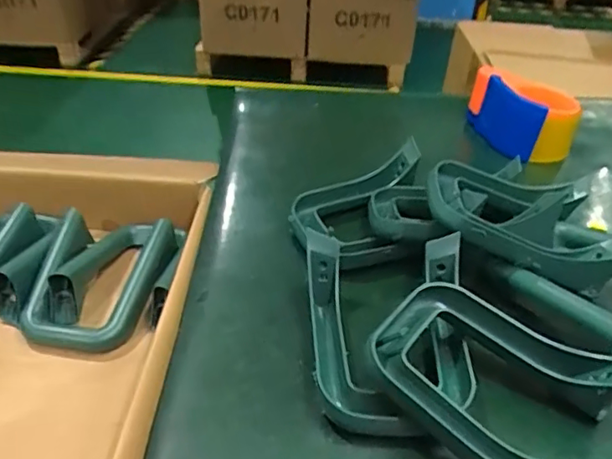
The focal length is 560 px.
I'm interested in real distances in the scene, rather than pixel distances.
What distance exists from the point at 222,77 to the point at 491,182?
7.090ft

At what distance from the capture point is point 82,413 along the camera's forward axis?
0.470 meters

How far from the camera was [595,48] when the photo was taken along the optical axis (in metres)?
1.172

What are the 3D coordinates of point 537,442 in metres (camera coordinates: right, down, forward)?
(0.156, 0.144, 0.377)

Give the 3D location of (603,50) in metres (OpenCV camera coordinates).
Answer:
(0.619, -0.372, 1.178)

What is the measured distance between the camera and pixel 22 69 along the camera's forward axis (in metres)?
2.082

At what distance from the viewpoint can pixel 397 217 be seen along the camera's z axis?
1.665 ft

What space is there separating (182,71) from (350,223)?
209.8 cm

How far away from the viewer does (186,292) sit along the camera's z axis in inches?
19.70

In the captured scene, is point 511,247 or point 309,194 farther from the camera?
point 309,194

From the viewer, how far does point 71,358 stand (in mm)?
525

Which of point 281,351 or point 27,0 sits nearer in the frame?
point 281,351

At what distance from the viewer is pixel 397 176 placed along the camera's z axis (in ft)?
1.991

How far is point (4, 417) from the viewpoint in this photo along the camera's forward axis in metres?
0.463

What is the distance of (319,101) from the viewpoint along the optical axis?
79.9 centimetres

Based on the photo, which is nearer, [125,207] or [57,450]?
[57,450]

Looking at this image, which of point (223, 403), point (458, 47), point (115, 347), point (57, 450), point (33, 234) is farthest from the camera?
point (458, 47)

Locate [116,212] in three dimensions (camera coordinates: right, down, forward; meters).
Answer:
(-0.228, -0.021, 0.675)

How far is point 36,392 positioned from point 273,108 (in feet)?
1.519

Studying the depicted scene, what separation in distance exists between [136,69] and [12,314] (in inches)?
87.78

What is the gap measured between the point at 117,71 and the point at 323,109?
77.73 inches

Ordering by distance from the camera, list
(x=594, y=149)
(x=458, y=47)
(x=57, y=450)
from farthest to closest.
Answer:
1. (x=458, y=47)
2. (x=594, y=149)
3. (x=57, y=450)

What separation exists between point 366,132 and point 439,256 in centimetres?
42.0
